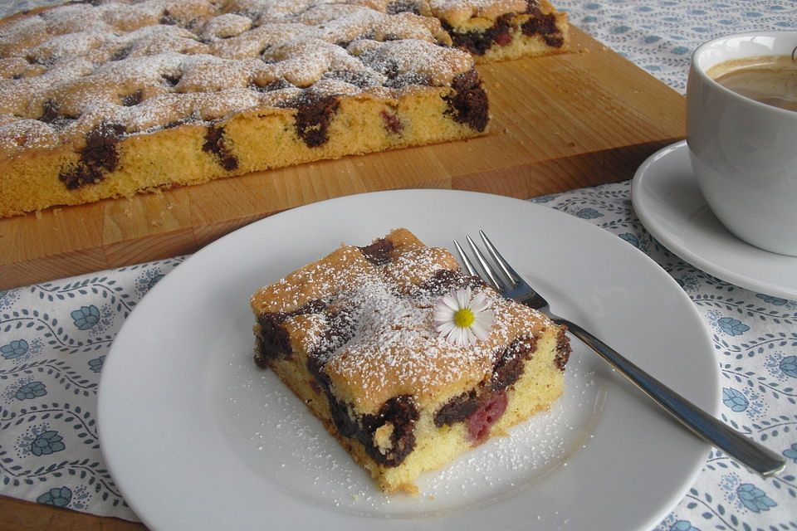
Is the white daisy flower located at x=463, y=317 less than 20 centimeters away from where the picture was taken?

No

